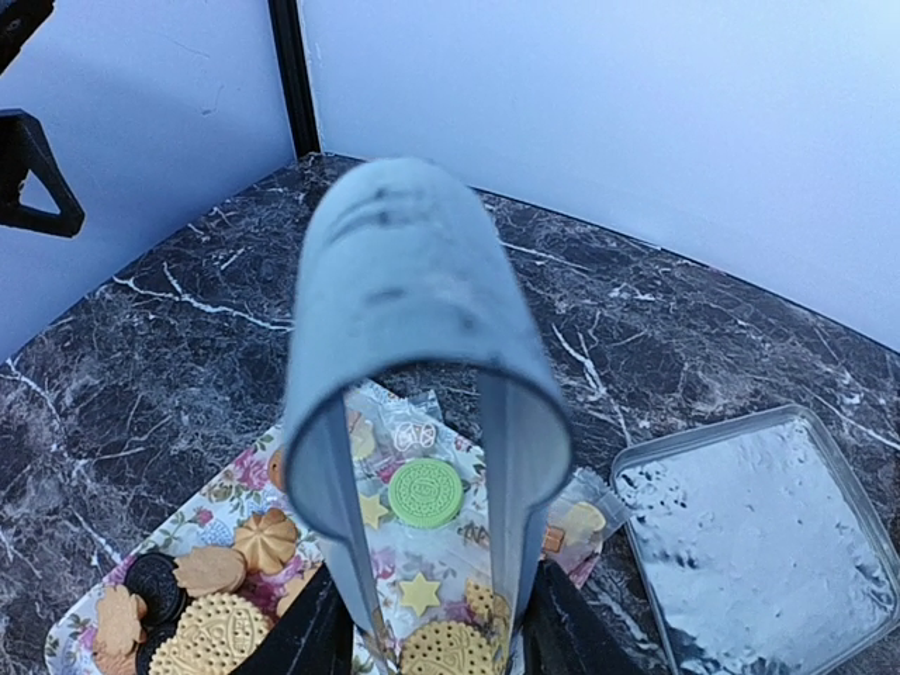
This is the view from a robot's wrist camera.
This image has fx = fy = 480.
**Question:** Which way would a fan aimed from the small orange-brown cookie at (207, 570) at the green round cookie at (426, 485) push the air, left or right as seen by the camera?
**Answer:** right

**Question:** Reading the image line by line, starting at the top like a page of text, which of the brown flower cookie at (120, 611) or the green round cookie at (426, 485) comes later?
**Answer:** the brown flower cookie

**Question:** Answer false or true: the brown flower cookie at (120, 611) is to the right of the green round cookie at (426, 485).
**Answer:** false

